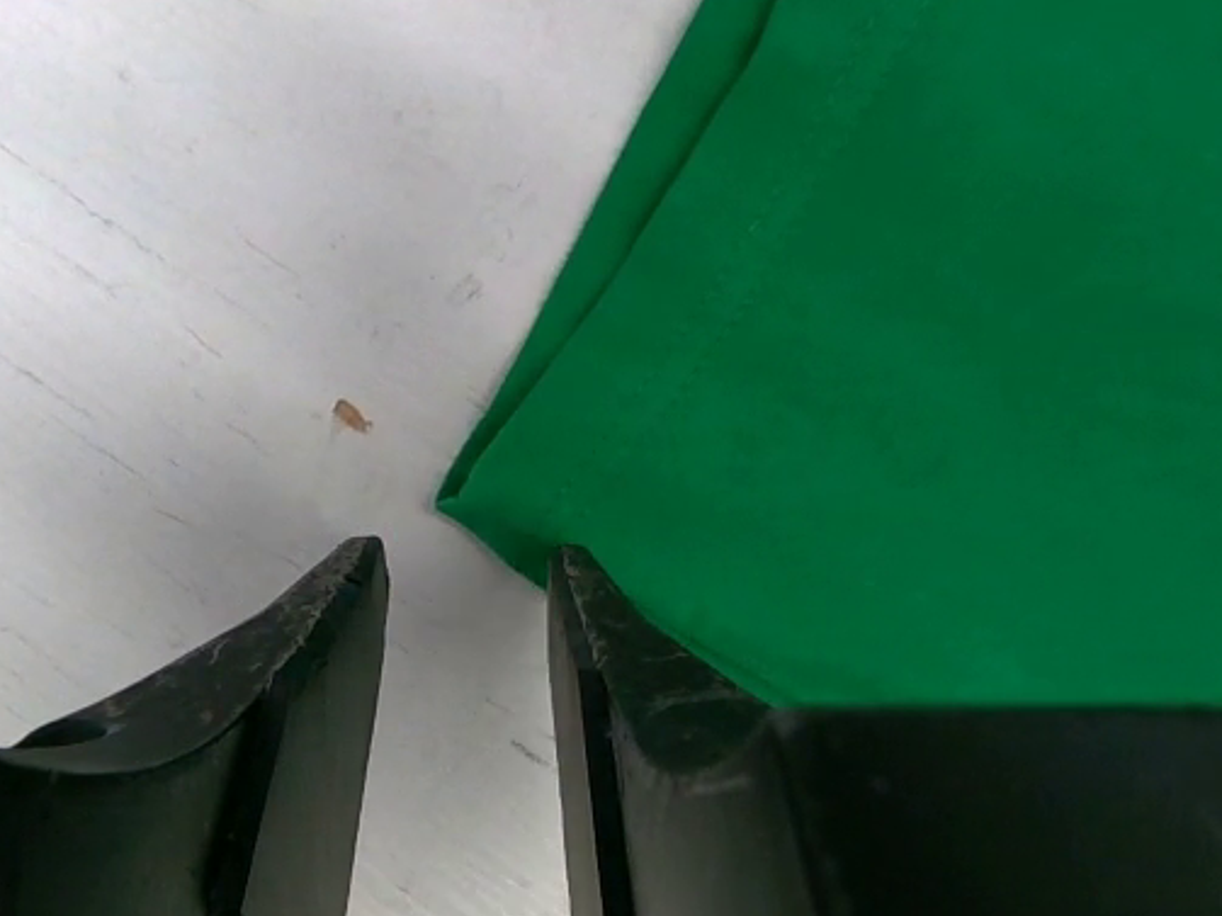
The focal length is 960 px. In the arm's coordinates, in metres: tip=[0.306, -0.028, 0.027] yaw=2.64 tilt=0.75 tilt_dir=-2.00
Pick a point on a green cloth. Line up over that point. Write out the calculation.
Green cloth: at (900, 382)
Where the gripper would land: (472, 544)
Offset right in the image ~ 0.069 m
Offset up in the image ~ 0.029 m
Image right, in the arm's axes = (cos(yaw), sin(yaw)) = (cos(2.64), sin(2.64)) = (-0.877, 0.481)
Image up, in the arm's axes = (-sin(yaw), cos(yaw)) = (-0.481, -0.877)
Move = offset right * image right + offset up * image up = 0.069 * (-0.877, 0.481) + 0.029 * (-0.481, -0.877) = (-0.074, 0.008) m
Target = tip + move = (0.306, -0.028) + (-0.074, 0.008) = (0.232, -0.020) m
Distance to move = sqrt((-0.074)**2 + 0.008**2) = 0.074 m
Already lined up (within 0.02 m)? 0.074 >= 0.02, so no
